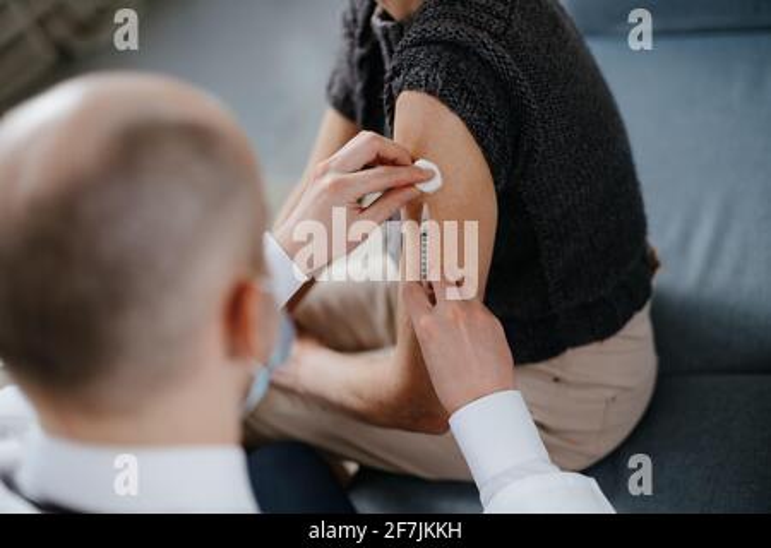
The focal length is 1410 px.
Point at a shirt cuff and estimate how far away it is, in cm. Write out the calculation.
Position in the image: (497, 435)
Opposite edges: (460, 410), (550, 466)
Span in the image = √((550 − 460)² + (466 − 410)²) = 106 px
Actual span ≈ 9.2 cm
Distance from the camera = focal length × actual span / span in the image = 1410 × 9.2 / 106 = 122.4 cm
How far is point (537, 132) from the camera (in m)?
1.259
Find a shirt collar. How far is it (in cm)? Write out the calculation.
Position in the image: (134, 478)
Opposite edges: (17, 470), (249, 485)
Span in the image = √((249 − 17)² + (485 − 470)²) = 232 px
Actual span ≈ 16.6 cm
Distance from the camera = focal length × actual span / span in the image = 1410 × 16.6 / 232 = 100.9 cm
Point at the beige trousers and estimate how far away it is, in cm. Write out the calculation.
Position in the image: (550, 393)
Opposite edges: (273, 389), (650, 396)
Span in the image = √((650 − 273)² + (396 − 389)²) = 377 px
Actual span ≈ 38.8 cm
Distance from the camera = focal length × actual span / span in the image = 1410 × 38.8 / 377 = 145.1 cm
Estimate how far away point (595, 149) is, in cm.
132.9
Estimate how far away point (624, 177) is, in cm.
138.6
